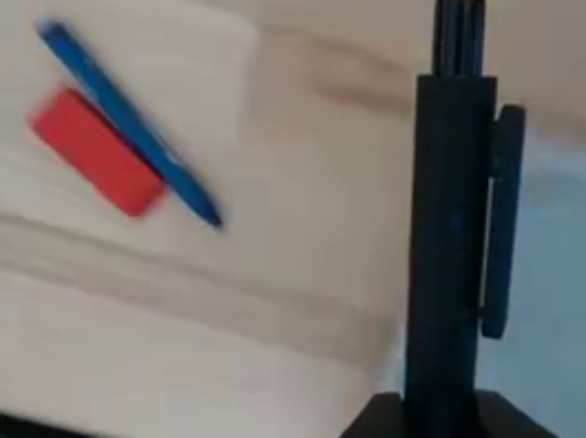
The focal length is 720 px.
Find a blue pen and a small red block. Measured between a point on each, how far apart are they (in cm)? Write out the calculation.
Blue pen: pixel (118, 109), depth ≈ 24.7 cm
Small red block: pixel (74, 129), depth ≈ 25.0 cm
Offset in the image plane ≈ 1.8 cm
Depth offset = 25.0 - 24.7 = 0.3 cm
Straight-line distance = √(offset in the image plane² + depth offset²) = √(1.8² + 0.3²) = 1.8 cm
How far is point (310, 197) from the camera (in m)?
0.265
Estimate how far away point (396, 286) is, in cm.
28.1
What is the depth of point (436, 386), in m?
0.095
